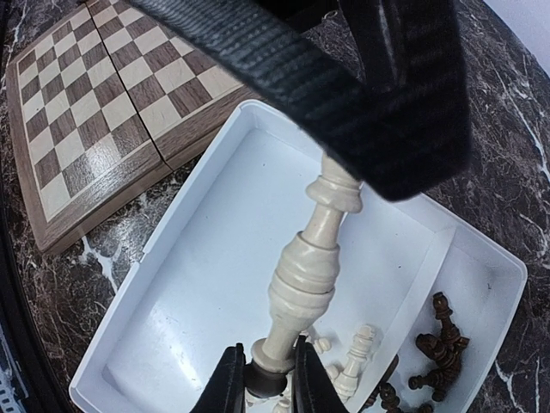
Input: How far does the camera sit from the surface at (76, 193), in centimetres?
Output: 21.3 cm
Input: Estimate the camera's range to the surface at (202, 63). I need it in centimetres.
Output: 23.4 cm
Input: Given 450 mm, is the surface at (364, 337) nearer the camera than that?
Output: yes
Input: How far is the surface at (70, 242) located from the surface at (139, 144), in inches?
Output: 4.3 in
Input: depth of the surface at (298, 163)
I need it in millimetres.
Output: 234 mm
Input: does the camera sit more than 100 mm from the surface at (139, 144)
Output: yes
